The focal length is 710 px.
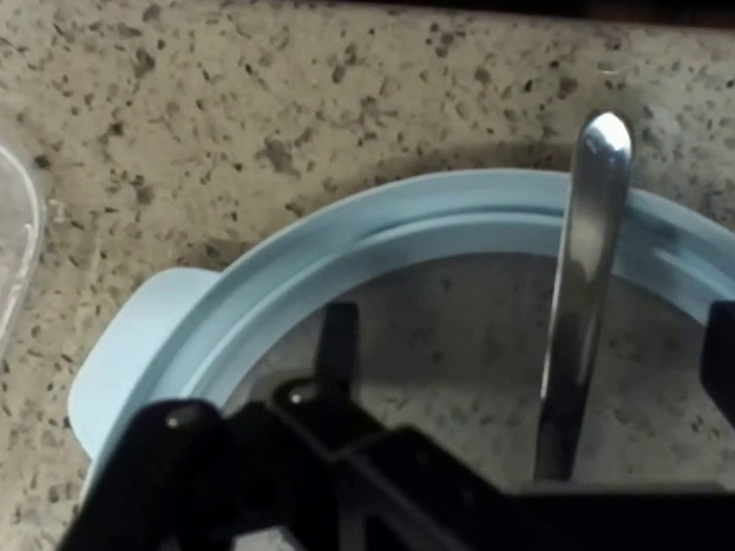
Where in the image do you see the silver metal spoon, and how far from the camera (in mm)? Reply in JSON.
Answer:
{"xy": [582, 285], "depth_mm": 151}

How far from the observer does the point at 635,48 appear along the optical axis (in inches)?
6.99

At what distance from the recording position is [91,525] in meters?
0.090

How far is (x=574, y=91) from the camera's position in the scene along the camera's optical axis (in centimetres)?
17.6

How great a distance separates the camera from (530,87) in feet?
0.580

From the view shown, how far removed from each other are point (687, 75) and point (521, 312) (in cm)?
7.6

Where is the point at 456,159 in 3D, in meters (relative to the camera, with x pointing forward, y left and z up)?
(0.175, -0.022, 0.029)

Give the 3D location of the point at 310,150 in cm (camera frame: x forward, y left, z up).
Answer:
(17.6, 1.4, 3.1)

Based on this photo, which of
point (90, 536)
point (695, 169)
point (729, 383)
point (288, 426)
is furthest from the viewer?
point (695, 169)

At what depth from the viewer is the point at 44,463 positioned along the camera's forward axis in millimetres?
166

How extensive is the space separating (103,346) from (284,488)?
0.064m

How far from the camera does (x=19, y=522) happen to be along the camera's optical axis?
0.165m

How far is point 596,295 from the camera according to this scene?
15.1 centimetres

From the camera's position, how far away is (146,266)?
0.173 m

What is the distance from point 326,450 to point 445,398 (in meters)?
0.064

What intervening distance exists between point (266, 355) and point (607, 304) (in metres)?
0.081

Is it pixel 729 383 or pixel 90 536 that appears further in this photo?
pixel 729 383

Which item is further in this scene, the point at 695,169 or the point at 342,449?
the point at 695,169
